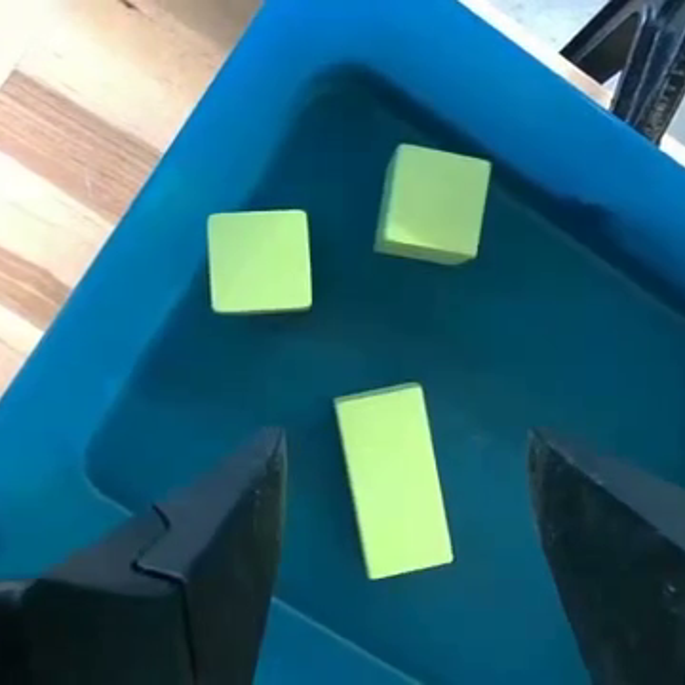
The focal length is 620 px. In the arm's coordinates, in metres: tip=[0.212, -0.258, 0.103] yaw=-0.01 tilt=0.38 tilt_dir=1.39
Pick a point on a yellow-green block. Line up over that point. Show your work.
Yellow-green block: pixel (383, 415)
Where the gripper would land: (367, 407)
Gap right in the image: about 0.005 m
Gap up in the image: about -0.002 m
Image right, in the arm's axes = (cos(yaw), sin(yaw)) = (cos(-0.01), sin(-0.01)) = (1.000, -0.010)
Image up, in the arm's axes = (-sin(yaw), cos(yaw)) = (0.010, 1.000)
Move = gap right * image right + gap up * image up = 0.005 * (1.000, -0.010) + (-0.002) * (0.010, 1.000) = (0.005, -0.002) m
Target = tip + move = (0.212, -0.258) + (0.005, -0.002) = (0.217, -0.260) m
Distance to move = sqrt(0.005^2 + (-0.002)^2) = 0.005 m
Lined up already (within 0.02 m)? 0.005 < 0.02, so yes
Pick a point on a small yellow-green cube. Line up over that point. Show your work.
Small yellow-green cube: pixel (259, 274)
Where the gripper would land: (367, 407)
Gap right in the image: about -0.033 m
Gap up in the image: about 0.041 m
Image right, in the arm's axes = (cos(yaw), sin(yaw)) = (cos(-0.01), sin(-0.01)) = (1.000, -0.010)
Image up, in the arm's axes = (-sin(yaw), cos(yaw)) = (0.010, 1.000)
Move = gap right * image right + gap up * image up = -0.033 * (1.000, -0.010) + 0.041 * (0.010, 1.000) = (-0.033, 0.041) m
Target = tip + move = (0.212, -0.258) + (-0.033, 0.041) = (0.179, -0.217) m
Distance to move = sqrt((-0.033)^2 + 0.041^2) = 0.053 m
Lined up already (within 0.02 m)? 0.053 >= 0.02, so no
